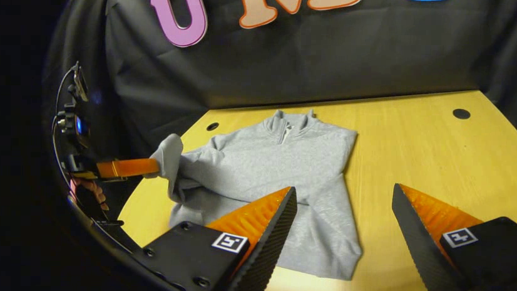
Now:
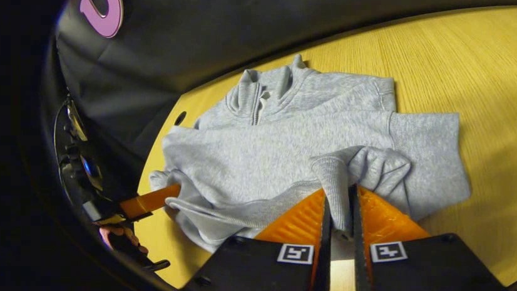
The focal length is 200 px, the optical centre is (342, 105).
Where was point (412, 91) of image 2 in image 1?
[365, 139]
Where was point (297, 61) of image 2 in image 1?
[311, 113]
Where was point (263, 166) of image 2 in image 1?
[287, 157]
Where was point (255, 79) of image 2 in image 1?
[281, 116]
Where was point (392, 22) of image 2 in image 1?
[367, 100]
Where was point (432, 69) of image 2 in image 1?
[377, 129]
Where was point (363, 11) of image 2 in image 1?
[353, 91]
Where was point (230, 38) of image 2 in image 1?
[270, 86]
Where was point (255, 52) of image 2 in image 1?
[282, 100]
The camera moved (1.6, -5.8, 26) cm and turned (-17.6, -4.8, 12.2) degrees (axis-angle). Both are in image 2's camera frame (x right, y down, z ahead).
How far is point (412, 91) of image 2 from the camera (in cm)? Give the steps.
Match in image 1: (365, 139)
Lens distortion: too large to triangulate
Depth by eye ~ 22.2 cm
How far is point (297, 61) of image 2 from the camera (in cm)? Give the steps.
Match in image 1: (311, 113)
Lens distortion: too large to triangulate
Depth by eye ~ 29.5 cm
